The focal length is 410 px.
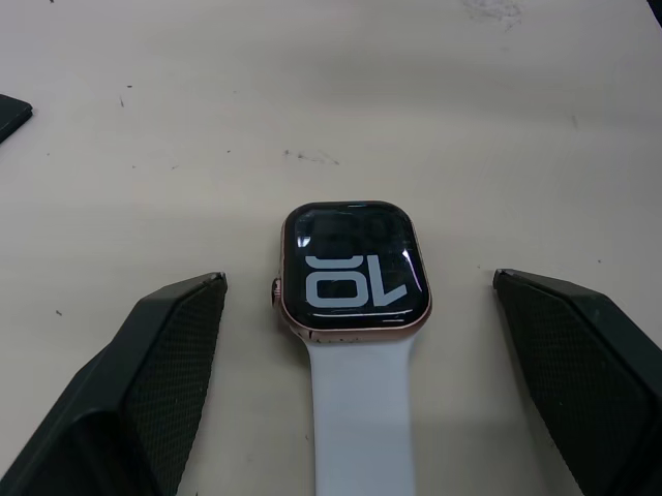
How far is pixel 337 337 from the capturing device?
0.281ft

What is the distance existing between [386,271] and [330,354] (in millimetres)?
23

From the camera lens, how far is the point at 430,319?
0.106 meters

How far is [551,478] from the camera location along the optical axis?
0.085 m

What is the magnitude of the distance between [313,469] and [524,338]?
5.5 cm

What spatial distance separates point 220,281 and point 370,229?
0.130ft

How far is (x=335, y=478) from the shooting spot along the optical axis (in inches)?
3.10

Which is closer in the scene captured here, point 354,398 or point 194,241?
point 354,398

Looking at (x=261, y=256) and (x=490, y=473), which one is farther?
(x=261, y=256)

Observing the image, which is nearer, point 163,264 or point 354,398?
point 354,398

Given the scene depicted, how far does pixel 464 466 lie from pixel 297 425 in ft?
0.122

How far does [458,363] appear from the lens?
0.325 ft

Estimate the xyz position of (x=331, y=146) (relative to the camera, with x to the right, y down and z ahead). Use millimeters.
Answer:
(0, -34, 139)

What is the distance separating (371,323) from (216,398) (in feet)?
0.130

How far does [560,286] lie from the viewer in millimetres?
82

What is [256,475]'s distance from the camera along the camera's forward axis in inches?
3.30

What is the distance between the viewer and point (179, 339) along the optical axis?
0.234 ft

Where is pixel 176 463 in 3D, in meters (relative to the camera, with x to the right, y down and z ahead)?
(-0.026, 0.037, 0.069)

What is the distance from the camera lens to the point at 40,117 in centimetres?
14.8

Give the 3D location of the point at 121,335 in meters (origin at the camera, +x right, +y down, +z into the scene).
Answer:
(-0.034, 0.014, 0.065)

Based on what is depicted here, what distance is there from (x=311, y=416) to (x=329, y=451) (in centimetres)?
1.2
